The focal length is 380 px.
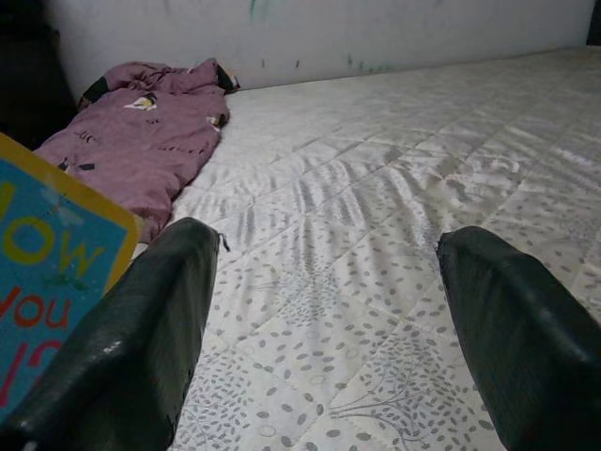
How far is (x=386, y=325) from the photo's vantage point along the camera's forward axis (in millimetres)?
311

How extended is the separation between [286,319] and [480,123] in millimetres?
604

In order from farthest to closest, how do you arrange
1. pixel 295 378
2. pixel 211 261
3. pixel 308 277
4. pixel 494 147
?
pixel 494 147 → pixel 308 277 → pixel 295 378 → pixel 211 261

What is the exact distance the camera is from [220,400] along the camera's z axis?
26.9 centimetres

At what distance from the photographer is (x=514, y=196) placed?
47.3 centimetres

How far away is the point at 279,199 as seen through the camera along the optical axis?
0.544m

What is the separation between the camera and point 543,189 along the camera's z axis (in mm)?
481

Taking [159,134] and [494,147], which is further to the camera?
[159,134]

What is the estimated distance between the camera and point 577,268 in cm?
34.5

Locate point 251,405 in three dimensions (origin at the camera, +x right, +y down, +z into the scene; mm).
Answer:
(-34, 126, 262)

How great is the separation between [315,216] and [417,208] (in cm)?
12.8

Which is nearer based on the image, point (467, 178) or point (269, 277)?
point (269, 277)

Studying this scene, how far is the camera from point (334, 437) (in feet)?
0.776

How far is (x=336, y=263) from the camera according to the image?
39.4 cm

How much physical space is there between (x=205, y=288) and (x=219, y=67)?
1.301 m

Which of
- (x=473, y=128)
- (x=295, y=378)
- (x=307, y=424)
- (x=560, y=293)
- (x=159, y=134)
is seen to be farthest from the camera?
(x=159, y=134)

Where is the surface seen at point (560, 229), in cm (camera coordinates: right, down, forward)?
(27.2, 0.8, 40.0)

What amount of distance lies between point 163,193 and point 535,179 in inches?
20.30

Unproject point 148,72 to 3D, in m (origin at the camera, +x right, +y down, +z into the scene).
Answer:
(-0.498, -0.489, 1.247)

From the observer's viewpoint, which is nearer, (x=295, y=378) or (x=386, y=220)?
(x=295, y=378)

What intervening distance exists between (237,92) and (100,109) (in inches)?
17.75

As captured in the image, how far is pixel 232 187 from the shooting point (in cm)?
60.9

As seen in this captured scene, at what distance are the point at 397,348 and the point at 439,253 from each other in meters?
0.209
